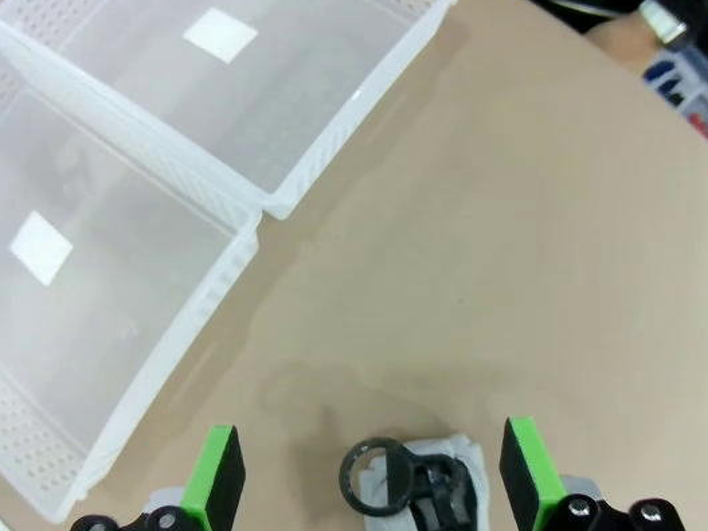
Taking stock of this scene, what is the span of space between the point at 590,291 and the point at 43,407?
0.397m

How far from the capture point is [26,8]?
28.3cm

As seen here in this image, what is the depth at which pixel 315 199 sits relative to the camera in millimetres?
320

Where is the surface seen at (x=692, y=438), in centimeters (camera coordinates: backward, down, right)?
(-29.9, 13.2, 26.5)

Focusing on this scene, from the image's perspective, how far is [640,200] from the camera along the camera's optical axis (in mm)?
331

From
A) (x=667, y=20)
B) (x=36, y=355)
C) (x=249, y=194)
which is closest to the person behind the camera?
(x=249, y=194)

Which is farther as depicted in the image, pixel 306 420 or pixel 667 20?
pixel 667 20

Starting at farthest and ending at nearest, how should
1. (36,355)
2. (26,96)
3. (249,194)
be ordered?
(26,96) > (36,355) > (249,194)

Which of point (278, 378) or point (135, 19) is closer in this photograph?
point (278, 378)

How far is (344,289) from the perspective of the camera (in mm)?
310

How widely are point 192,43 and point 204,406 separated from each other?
0.879ft

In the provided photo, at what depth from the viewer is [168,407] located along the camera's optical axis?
29.3 cm

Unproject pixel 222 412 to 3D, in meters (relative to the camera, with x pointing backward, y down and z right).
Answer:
(-0.293, 0.092, -0.084)

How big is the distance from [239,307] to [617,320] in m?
0.262

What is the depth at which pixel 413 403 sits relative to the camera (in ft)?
0.980

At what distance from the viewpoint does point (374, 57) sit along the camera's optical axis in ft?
1.119

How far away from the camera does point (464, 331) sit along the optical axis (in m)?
0.308

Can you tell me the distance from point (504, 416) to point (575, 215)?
15.1cm

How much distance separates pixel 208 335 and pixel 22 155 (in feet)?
0.713

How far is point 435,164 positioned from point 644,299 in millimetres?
184

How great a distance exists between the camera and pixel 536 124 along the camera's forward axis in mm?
338

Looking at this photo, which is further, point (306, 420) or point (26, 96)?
point (26, 96)

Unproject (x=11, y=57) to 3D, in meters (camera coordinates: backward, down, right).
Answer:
(-0.287, -0.165, -0.265)
